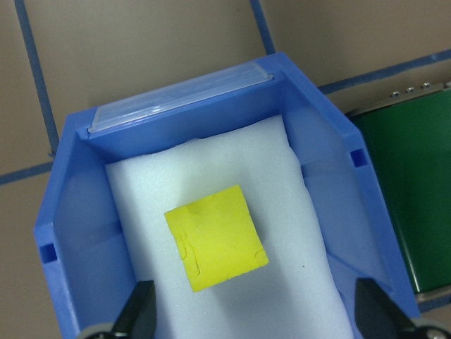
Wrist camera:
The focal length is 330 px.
**Could you tell me the width of the yellow block?**
~6 cm

